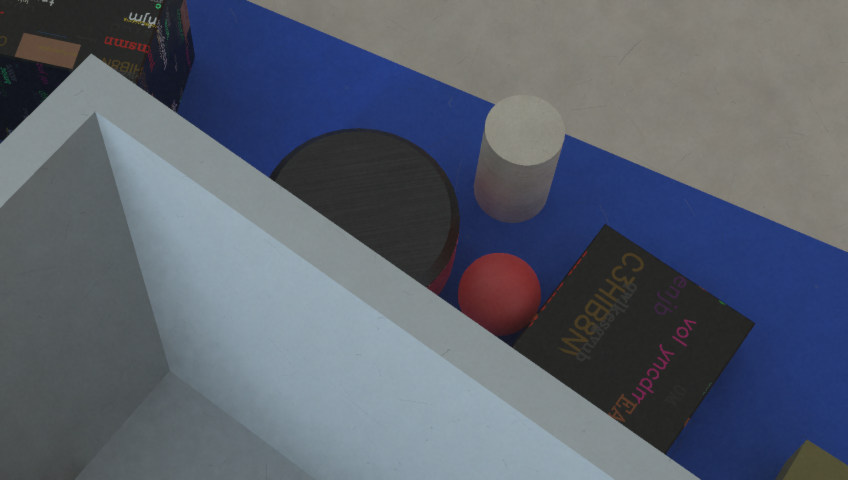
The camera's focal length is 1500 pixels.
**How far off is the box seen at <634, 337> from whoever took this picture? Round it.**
Approx. 0.62 m

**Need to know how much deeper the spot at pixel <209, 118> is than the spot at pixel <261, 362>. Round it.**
Approx. 0.16 m

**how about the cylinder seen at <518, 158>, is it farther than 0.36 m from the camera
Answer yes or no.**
Yes

